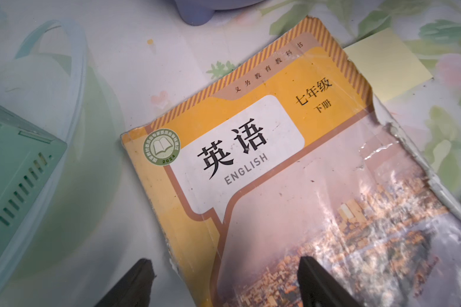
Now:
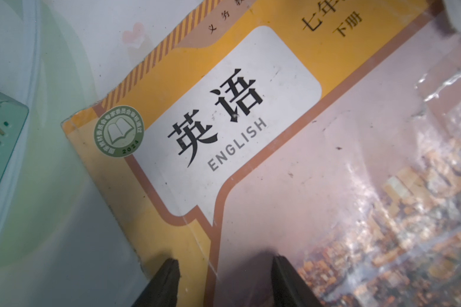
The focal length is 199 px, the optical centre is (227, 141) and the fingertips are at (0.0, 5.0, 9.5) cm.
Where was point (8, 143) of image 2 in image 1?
[47, 172]
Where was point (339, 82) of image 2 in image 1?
[315, 139]
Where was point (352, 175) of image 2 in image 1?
[319, 200]
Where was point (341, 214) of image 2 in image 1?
[311, 225]
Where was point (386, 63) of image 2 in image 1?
[343, 133]
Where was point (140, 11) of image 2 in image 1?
[166, 83]
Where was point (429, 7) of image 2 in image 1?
[367, 107]
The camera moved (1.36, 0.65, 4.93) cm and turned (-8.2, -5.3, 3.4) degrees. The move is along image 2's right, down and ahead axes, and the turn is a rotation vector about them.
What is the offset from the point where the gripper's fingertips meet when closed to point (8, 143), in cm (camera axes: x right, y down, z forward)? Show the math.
Same point in image 1: (47, 172)
Lens distortion: small
Corrected for the turn = (47, 172) rotated by (8.2, 5.3, -3.4) degrees = (81, 151)
Disparity in x = 81 - 8 = 73 px
Pixels from centre = 81 - 227 = -146 px
Depth = (focal length · move right - pixels from centre · move ahead) / disparity = (199 · 1.36 - (-146) · 4.93) / 73 = (270.64 - (-719.78)) / 73 = 990.42 / 73 = 13.6 cm
Right of the camera = (x - centre x) · depth / focal length = (8 - 227) · 13.6 / 199 = -15.0 cm
Down from the camera = (y - centre y) · depth / focal length = (143 - 141) · 13.6 / 199 = 0.1 cm
From the fingertips = (right, down, depth) - fingertips = (-15.0, 0.1, 13.6) - (0.0, 5.0, 9.5) = (-15.0, -4.9, 4.1) cm
Between the fingers? no
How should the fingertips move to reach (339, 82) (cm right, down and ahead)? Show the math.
Same point in image 1: (315, 139)
Lens distortion: small, but non-square pixels can throw off triangulation
Depth ≈ 9.8 cm
Right of the camera = (x - centre x) · depth / focal length = (339 - 227) · 9.8 / 199 = 5.5 cm
Down from the camera = (y - centre y) · depth / focal length = (82 - 141) · 9.8 / 199 = -2.9 cm
From the fingertips = (right, down, depth) - fingertips = (5.5, -2.9, 9.8) - (0.0, 5.0, 9.5) = (5.5, -7.9, 0.3) cm
Between the fingers? no
